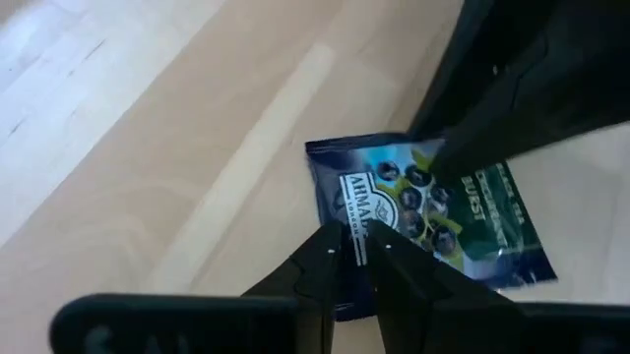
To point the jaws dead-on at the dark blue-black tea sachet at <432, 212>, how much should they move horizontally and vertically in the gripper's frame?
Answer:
right: 2.9 cm, up: 0.7 cm
